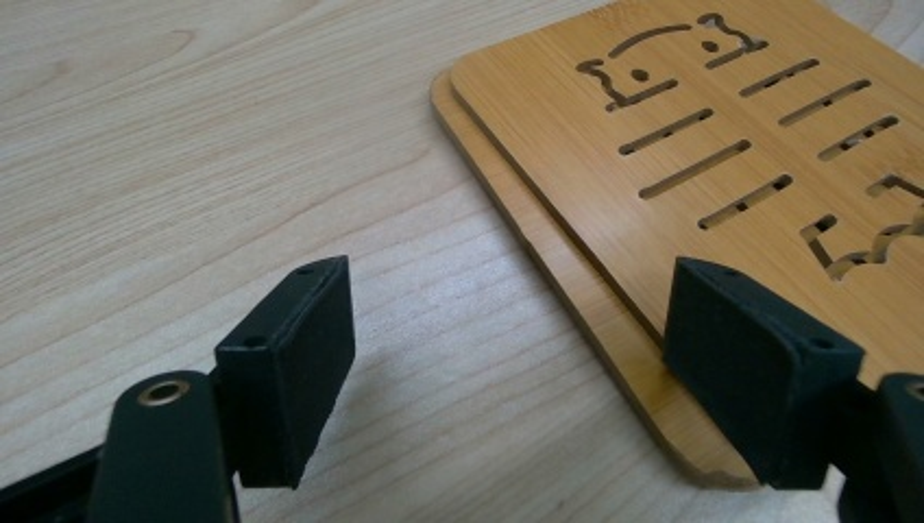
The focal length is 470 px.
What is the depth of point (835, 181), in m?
0.135
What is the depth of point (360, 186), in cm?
13.8
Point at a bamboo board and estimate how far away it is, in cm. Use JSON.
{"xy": [678, 421], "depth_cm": 10.3}
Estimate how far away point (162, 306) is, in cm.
11.7
